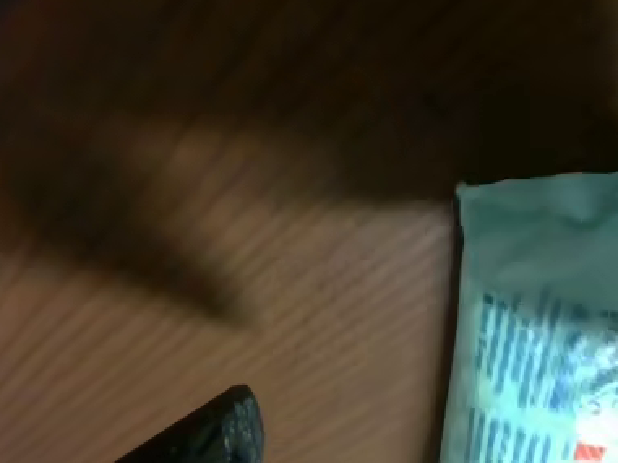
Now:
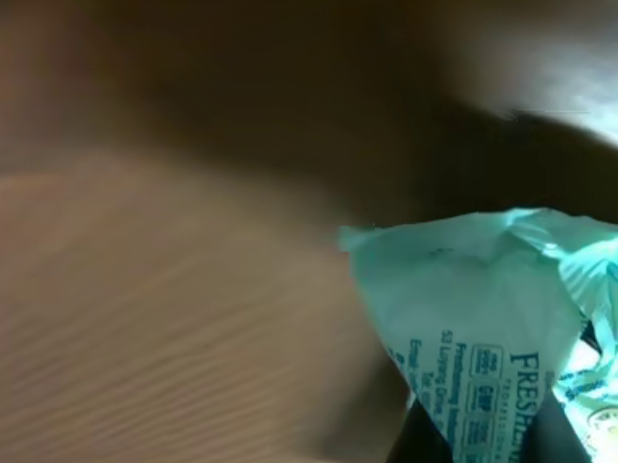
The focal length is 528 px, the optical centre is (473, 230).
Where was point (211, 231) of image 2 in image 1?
[107, 307]
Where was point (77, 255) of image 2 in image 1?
out of view
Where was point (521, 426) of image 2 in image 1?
on the gripper
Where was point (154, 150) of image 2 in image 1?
[24, 242]
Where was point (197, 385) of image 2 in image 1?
hidden
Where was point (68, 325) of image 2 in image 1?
[19, 417]
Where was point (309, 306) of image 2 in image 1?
[225, 360]
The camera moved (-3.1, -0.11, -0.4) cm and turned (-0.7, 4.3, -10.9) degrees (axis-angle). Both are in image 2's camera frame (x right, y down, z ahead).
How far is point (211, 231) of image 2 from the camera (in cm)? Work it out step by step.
In image 1: (107, 307)
Lens distortion: small
With the camera's turn undone = (107, 307) rotated by (0.7, -4.3, 10.9) degrees = (38, 226)
Parallax in x = 38 − 211 = -173 px
Pixels from centre = 38 − 473 = -435 px
Depth = (focal length × move right − pixels from centre × move ahead) / parallax = (528 × (-3.1) − (-435) × (-0.4)) / (-173) = (-1636.8 − 174) / (-173) = -1810.8 / (-173) = 10.5 cm
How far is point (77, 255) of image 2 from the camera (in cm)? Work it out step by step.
In image 1: out of view, so can't triangulate
Depth ≈ 10.7 cm
